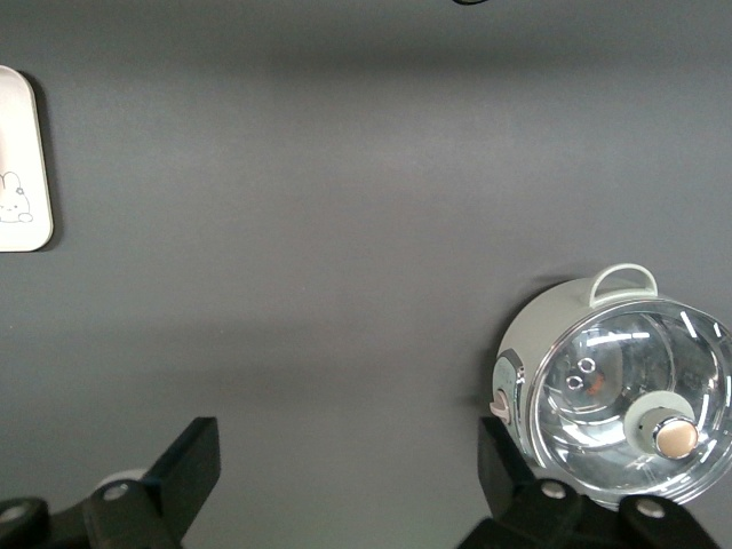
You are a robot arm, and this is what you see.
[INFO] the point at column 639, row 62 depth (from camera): 538 mm
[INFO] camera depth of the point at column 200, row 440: 137 mm
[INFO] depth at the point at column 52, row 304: 581 mm
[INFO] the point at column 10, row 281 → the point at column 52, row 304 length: 59 mm
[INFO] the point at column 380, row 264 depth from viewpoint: 577 mm
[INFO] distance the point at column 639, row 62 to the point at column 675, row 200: 179 mm
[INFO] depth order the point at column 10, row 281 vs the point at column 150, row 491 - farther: The point at column 10, row 281
